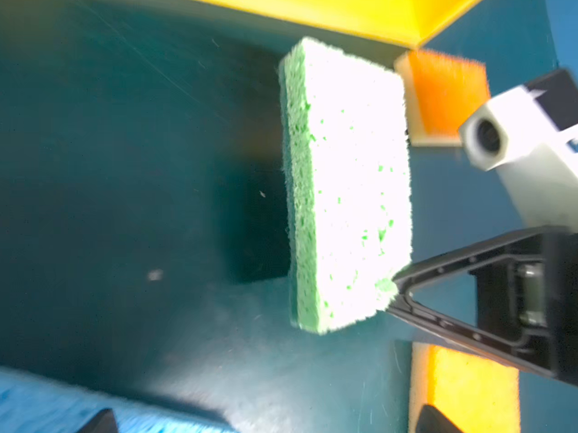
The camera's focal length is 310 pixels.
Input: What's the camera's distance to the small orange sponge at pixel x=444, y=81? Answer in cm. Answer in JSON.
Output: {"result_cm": 27.0}
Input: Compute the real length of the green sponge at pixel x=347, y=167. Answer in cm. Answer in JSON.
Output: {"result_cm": 11.8}
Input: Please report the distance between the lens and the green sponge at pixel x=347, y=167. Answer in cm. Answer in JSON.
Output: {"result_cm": 14.1}
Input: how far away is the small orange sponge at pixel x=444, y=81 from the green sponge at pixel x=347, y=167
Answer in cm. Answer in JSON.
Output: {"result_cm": 20.1}
